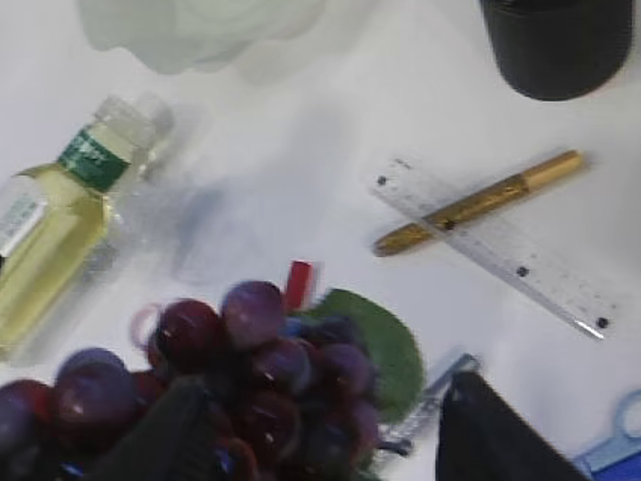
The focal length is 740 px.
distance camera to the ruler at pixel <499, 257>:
42.8 centimeters.
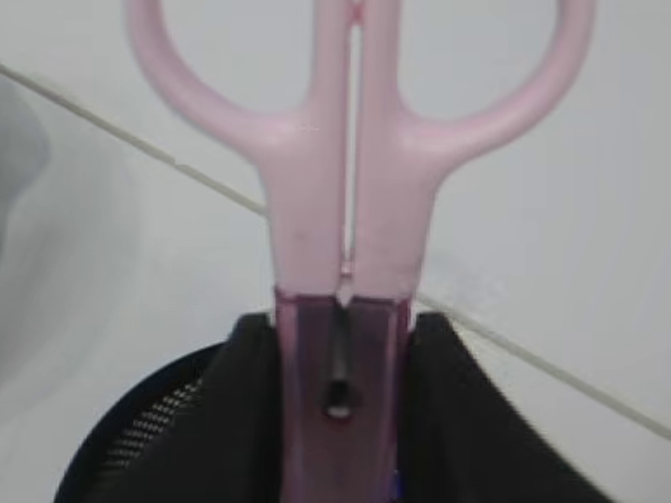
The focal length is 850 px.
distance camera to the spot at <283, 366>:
10.7 centimeters.
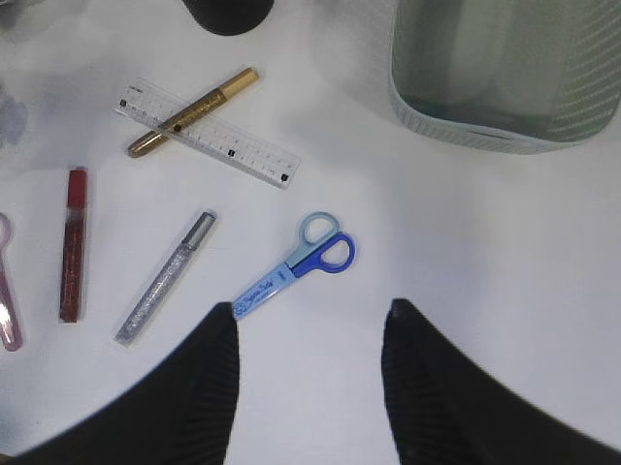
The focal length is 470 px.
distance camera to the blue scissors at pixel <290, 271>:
39.4 centimeters.
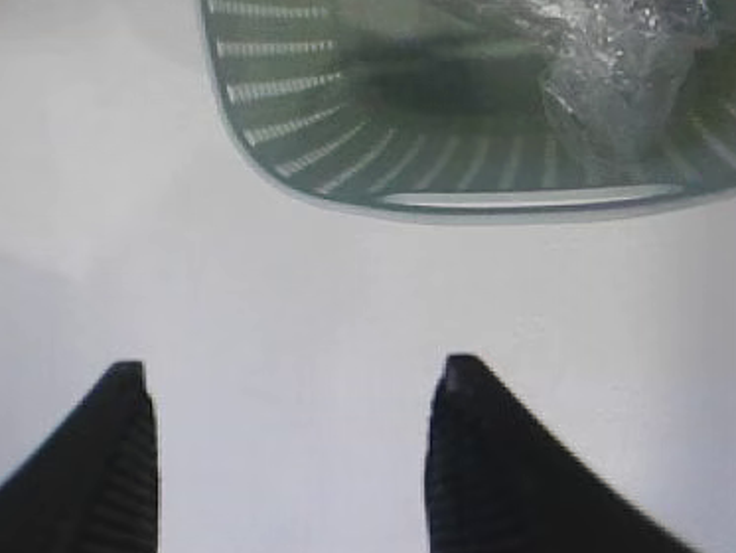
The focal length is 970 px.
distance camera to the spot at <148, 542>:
11.2 centimeters.
